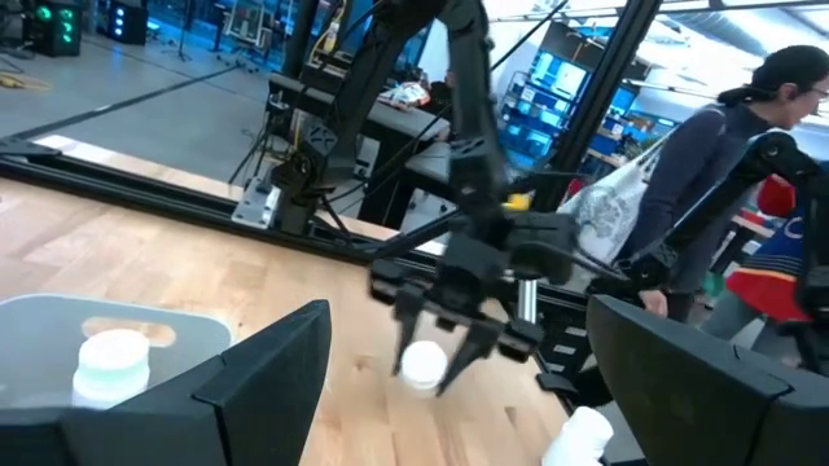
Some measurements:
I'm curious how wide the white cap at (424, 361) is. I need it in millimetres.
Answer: Maybe 41 millimetres.
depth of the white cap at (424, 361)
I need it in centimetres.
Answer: 37.5 centimetres from the camera.
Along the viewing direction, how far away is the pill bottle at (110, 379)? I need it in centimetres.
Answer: That's 25.0 centimetres.
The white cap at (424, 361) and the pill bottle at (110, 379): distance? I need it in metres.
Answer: About 0.230 metres apart.
